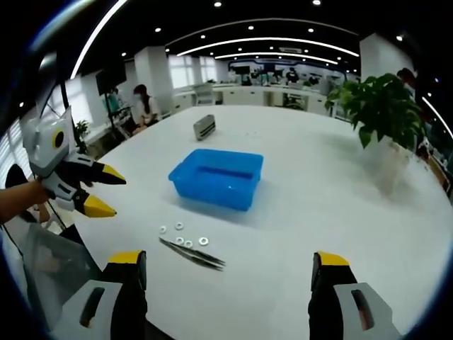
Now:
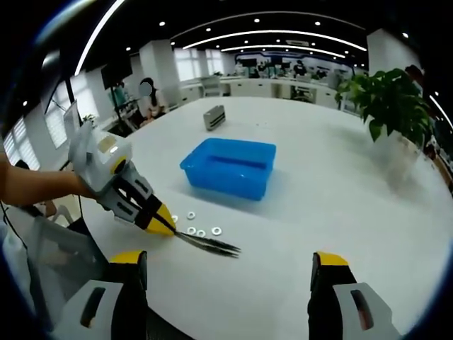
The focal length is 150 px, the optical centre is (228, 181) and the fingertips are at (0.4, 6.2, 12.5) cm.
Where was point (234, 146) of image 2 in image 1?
[222, 157]
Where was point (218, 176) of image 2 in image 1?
[205, 188]
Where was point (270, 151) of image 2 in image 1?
[258, 162]
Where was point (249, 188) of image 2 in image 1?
[236, 199]
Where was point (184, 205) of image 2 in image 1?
[172, 215]
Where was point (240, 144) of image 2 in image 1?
[228, 155]
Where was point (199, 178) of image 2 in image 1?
[188, 189]
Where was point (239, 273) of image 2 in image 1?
[227, 283]
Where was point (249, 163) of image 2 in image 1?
[237, 174]
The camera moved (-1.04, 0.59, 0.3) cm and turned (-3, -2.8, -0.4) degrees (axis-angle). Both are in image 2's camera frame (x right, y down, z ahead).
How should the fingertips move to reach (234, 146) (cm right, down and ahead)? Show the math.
In image 1: (222, 157)
Lens distortion: small
Corrected for the turn = (222, 157) rotated by (3, 2.8, 0.4) degrees = (230, 149)
Parallax in x = 230 - 234 = -4 px, too small to triangulate
Estimated depth ~ 33.7 cm
Right of the camera = (x - centre x) * depth / focal length = (234 - 228) * 33.7 / 150 = 1.3 cm
Down from the camera = (y - centre y) * depth / focal length = (146 - 181) * 33.7 / 150 = -7.9 cm
From the fingertips = (right, down, depth) - fingertips = (1.3, -7.9, 33.7) - (0.4, 6.2, 12.5) = (0.9, -14.1, 21.2) cm
If I closed now, would that point be between the fingertips? no
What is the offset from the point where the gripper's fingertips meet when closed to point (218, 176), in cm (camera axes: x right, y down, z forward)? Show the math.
In image 1: (205, 188)
Lens distortion: small
Corrected for the turn = (205, 188) rotated by (3, 2.8, 0.4) degrees = (212, 180)
Parallax in x = 212 - 218 = -6 px, too small to triangulate
Estimated depth ~ 25.8 cm
Right of the camera = (x - centre x) * depth / focal length = (218 - 228) * 25.8 / 150 = -1.7 cm
Down from the camera = (y - centre y) * depth / focal length = (176 - 181) * 25.8 / 150 = -0.9 cm
From the fingertips = (right, down, depth) - fingertips = (-1.7, -0.9, 25.8) - (0.4, 6.2, 12.5) = (-2.1, -7.1, 13.3) cm
If I closed now, would that point be between the fingertips? no
